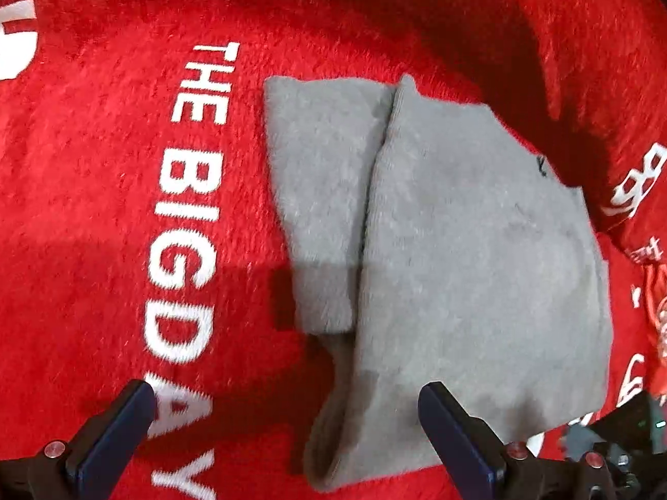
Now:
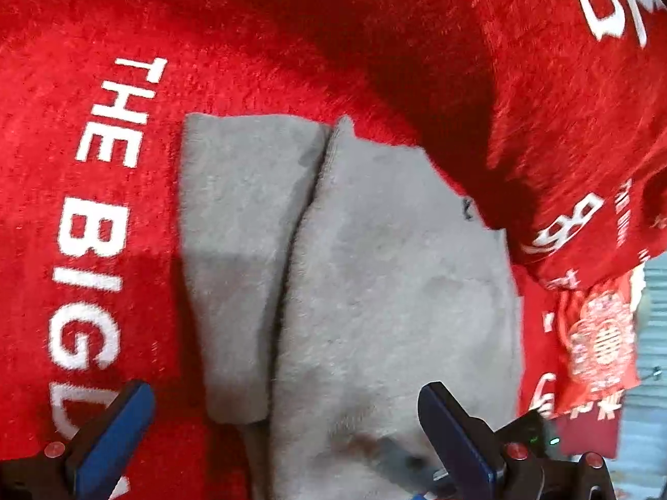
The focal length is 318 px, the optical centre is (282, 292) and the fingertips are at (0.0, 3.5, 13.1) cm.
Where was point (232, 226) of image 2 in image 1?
[315, 162]
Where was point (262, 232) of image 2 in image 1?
[344, 166]
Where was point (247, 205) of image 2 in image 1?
[327, 146]
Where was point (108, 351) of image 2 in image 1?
[205, 270]
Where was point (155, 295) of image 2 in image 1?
[250, 222]
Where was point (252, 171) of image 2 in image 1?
[328, 119]
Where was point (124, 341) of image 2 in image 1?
[221, 261]
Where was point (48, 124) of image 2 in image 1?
[143, 98]
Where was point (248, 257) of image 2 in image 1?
[332, 185]
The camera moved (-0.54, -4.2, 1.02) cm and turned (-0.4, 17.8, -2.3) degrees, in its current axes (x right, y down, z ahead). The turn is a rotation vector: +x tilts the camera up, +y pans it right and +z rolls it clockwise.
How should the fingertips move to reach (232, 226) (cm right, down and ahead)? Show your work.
Match in image 1: (315, 162)
Lens distortion: too large to triangulate
Depth ~ 15.8 cm
Right of the camera ~ -2.6 cm
Down from the camera ~ -3.4 cm
Offset = (right, down, depth) - fingertips = (-2.6, -3.4, 15.8) - (0.0, 3.5, 13.1) = (-2.6, -6.9, 2.7) cm
Between the fingers? no
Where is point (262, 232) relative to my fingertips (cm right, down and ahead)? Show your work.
Match in image 1: (344, 166)
Lens distortion: too large to triangulate
Depth ~ 16.6 cm
Right of the camera = (x - centre x) * depth / focal length = (262 - 282) * 16.6 / 318 = -1.0 cm
Down from the camera = (y - centre y) * depth / focal length = (232 - 292) * 16.6 / 318 = -3.1 cm
Offset = (right, down, depth) - fingertips = (-1.0, -3.1, 16.6) - (0.0, 3.5, 13.1) = (-1.0, -6.6, 3.5) cm
Between the fingers? no
